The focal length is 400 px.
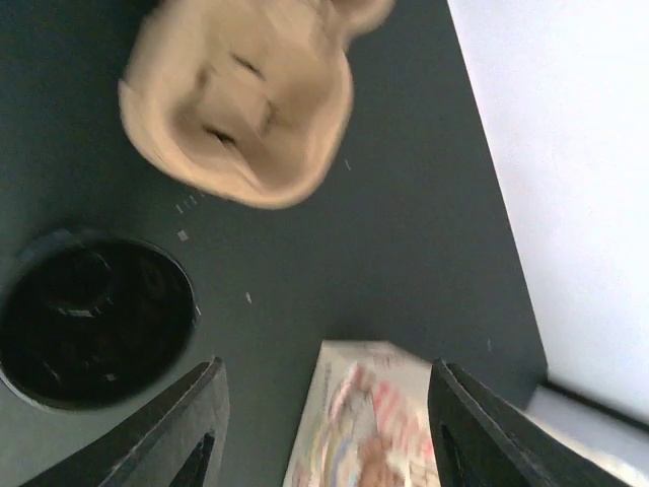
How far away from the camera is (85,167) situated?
259mm

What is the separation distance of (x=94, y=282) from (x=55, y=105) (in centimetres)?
11.5

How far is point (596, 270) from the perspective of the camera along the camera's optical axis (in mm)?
598

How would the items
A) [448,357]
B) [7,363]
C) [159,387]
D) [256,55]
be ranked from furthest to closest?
[448,357], [159,387], [256,55], [7,363]

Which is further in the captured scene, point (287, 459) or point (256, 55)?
point (287, 459)

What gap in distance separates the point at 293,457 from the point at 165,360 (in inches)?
10.70

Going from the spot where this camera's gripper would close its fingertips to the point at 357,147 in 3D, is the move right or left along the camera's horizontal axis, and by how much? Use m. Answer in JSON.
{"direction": "right", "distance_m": 0.032}

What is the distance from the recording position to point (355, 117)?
1.295 feet

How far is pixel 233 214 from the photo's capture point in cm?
33.3

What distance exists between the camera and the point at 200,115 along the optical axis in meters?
0.229

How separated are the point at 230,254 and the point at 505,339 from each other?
1.897 feet

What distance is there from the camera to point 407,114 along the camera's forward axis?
0.440m

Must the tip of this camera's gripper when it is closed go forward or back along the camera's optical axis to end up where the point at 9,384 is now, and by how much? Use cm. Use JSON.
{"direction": "forward", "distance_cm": 6.9}

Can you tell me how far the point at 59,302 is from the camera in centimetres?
25.3

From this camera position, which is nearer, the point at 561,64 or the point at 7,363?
the point at 7,363

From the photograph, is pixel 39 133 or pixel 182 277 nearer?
pixel 182 277

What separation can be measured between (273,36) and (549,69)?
1.171 ft

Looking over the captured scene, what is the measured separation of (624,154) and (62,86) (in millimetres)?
541

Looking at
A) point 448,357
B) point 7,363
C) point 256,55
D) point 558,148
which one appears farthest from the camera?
point 448,357

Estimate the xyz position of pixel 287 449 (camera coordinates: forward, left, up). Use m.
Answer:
(0.424, 0.041, -0.218)

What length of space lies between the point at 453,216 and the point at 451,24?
0.233 meters

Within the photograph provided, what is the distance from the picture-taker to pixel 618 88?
40.1cm

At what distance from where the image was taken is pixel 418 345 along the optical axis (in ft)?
1.781

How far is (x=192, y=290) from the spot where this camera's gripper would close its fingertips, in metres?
0.137

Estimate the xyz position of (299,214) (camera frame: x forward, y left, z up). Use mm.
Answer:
(375, 24, 30)

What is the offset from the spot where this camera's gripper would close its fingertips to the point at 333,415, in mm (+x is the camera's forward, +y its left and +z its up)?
(296, -7, -134)

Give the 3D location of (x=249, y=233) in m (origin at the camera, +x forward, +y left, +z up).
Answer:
(0.345, 0.065, 0.011)
